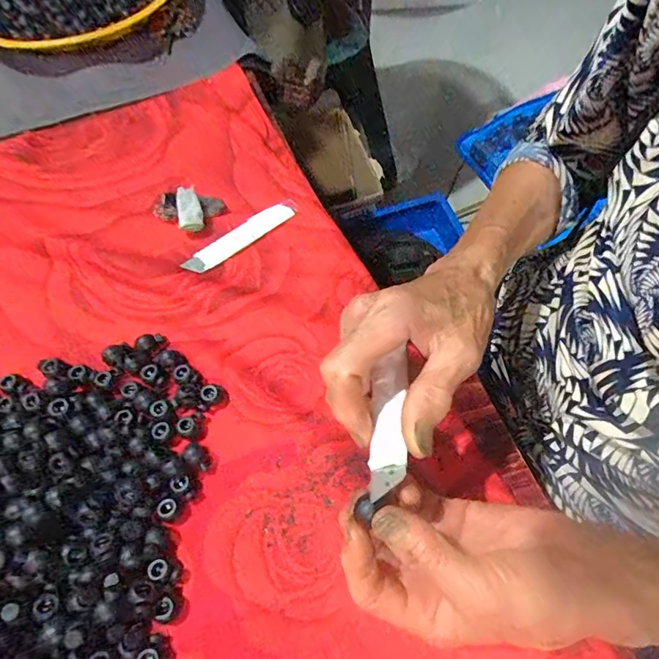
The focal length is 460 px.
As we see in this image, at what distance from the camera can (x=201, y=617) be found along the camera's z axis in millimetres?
271

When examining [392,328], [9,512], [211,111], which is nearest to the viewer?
[392,328]

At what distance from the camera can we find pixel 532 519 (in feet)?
0.734

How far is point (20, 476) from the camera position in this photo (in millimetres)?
294

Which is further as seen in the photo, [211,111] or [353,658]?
[211,111]

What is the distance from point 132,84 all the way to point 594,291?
0.543 metres

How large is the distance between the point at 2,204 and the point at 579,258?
486mm

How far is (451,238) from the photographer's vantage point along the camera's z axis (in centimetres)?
72.9

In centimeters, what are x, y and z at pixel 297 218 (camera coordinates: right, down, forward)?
(-2.5, -9.6, 41.7)

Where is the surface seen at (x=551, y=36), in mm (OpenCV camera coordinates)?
(816, -1062, 1661)

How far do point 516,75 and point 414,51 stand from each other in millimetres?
494

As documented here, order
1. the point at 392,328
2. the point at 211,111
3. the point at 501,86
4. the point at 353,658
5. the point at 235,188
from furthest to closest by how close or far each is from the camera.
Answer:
the point at 501,86 → the point at 211,111 → the point at 235,188 → the point at 353,658 → the point at 392,328

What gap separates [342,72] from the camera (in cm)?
84.3

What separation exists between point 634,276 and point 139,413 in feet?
1.082

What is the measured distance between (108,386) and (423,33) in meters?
1.500

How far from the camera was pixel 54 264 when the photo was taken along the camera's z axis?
15.91 inches

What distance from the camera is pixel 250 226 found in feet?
1.351

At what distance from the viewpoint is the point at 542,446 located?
0.357 metres

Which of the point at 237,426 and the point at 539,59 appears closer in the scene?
the point at 237,426

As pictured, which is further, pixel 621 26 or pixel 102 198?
pixel 102 198

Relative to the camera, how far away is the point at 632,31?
0.250 meters

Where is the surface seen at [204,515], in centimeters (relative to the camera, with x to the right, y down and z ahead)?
(-7.8, 12.1, 30.2)

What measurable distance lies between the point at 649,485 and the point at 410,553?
0.194 meters
